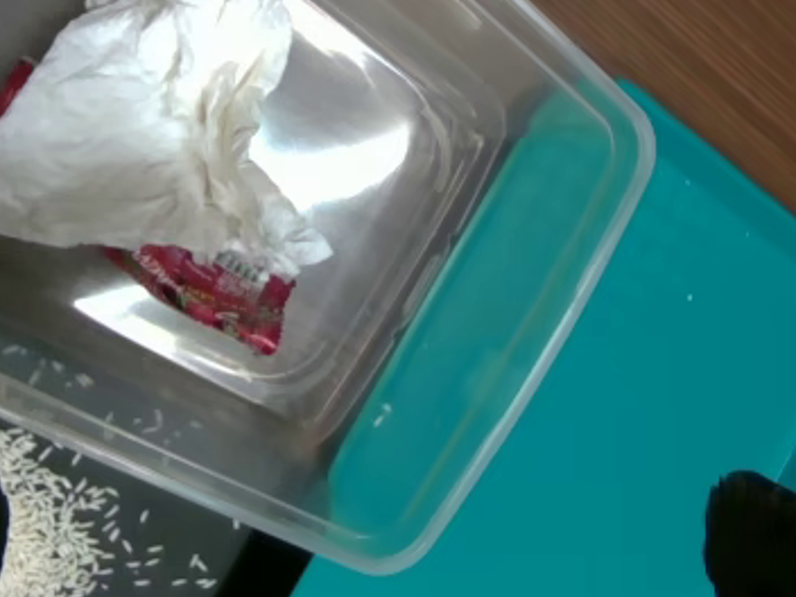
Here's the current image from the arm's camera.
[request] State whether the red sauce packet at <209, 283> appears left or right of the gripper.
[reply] Left
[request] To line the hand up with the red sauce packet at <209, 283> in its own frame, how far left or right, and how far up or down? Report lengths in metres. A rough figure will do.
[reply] 0.06 m to the left, then 0.06 m down
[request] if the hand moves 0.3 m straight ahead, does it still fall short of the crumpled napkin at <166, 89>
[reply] No
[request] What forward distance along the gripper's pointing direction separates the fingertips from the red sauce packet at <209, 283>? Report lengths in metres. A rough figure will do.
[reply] 0.17 m
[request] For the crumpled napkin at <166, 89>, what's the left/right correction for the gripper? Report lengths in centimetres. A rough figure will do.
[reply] 7 cm to the left
